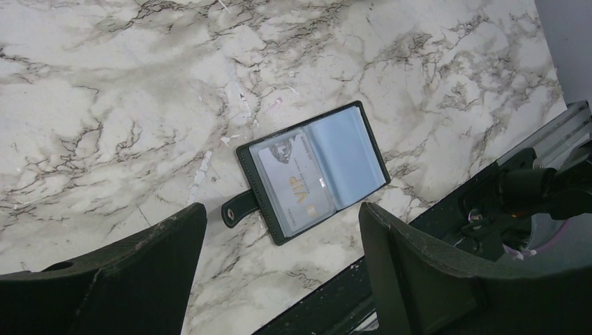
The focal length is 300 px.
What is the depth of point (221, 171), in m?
0.279
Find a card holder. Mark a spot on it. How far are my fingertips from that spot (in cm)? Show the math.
Where the fingertips would meet: pixel (284, 209), depth ≈ 14.9 cm
Card holder: pixel (313, 165), depth ≈ 31.0 cm
Ahead = object depth - fingertip depth = 31.0 - 14.9 = 16.1 cm
Right of the fingertips ≈ 2.2 cm
Down from the fingertips ≈ -2.4 cm
Straight-line distance = √(ahead² + right² + down²) = √(16.1² + 2.2² + (-2.4)²) = 16.4 cm
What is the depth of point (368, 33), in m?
0.366
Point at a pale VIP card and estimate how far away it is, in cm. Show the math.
Location: (292, 171)
Edges: (280, 141), (313, 221)
Size in pixels = √((313 - 280)² + (221 - 141)²) = 87 px
Real size ≈ 8.7 cm
Depth = focal length · real size / size in pixels = 300 · 8.7 / 87 = 30.0 cm
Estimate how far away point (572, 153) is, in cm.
37.4
